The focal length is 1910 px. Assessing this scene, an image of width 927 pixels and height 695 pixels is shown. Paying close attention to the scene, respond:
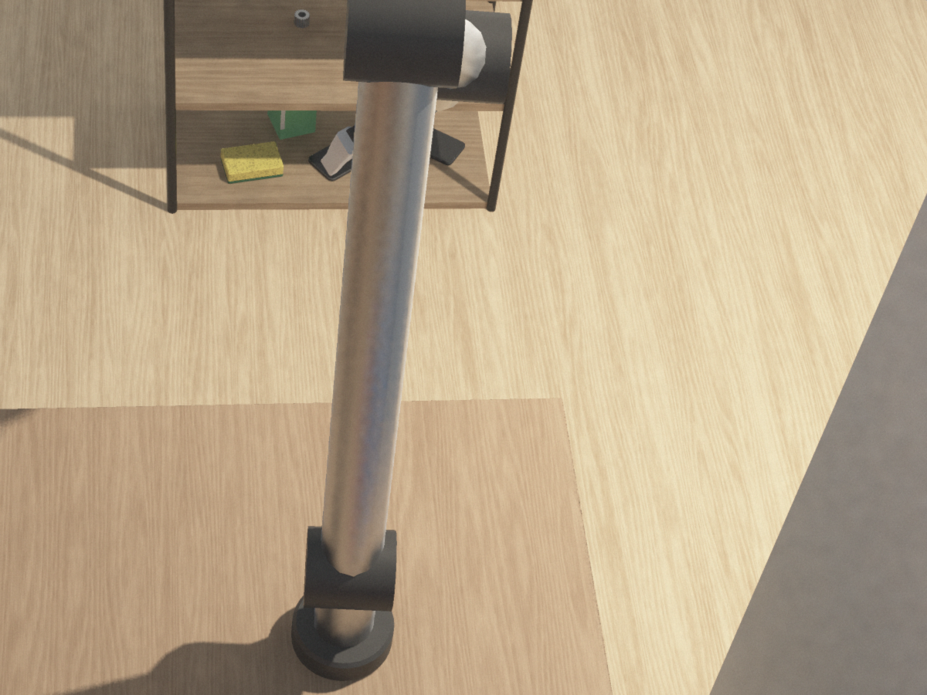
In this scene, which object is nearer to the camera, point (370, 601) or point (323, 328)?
point (370, 601)

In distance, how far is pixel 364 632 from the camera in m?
1.998

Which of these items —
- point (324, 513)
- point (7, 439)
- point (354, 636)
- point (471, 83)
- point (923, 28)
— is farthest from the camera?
point (923, 28)

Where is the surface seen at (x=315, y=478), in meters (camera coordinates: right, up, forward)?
(-0.168, -0.149, 2.175)

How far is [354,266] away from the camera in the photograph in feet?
5.360

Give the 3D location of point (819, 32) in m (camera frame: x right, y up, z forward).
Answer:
(0.759, 0.673, 4.076)

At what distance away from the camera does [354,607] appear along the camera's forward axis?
6.318 feet

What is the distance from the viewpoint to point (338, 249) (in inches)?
139.57

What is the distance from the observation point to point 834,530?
7.827 ft

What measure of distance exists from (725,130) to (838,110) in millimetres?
257

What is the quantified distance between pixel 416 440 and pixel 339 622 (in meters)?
0.320

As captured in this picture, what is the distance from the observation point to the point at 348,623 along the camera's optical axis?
1.966 metres

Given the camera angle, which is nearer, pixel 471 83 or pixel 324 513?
pixel 471 83

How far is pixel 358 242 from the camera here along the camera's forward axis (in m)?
1.613

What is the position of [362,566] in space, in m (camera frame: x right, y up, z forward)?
(-0.100, -0.217, 1.895)

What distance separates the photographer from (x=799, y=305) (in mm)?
3583

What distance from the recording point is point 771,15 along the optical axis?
4.094m

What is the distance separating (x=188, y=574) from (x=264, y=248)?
151.3 cm

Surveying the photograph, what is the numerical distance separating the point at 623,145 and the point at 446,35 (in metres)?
2.367

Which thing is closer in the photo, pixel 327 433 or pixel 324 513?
pixel 324 513

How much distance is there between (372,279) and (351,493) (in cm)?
27.3

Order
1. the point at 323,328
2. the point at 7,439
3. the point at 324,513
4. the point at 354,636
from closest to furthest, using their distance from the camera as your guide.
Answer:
the point at 324,513
the point at 354,636
the point at 7,439
the point at 323,328

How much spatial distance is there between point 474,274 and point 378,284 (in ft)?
6.272
